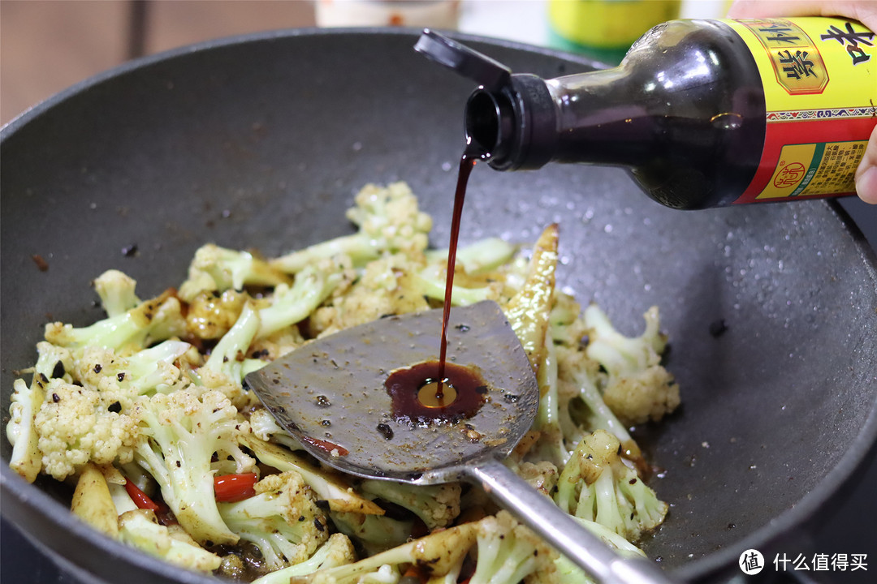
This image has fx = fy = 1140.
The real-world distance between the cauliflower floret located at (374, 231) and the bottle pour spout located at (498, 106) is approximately 15.6 centimeters.
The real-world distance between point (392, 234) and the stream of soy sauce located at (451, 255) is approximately 10.0 centimeters.
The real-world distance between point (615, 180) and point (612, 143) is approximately 13.8 centimeters.
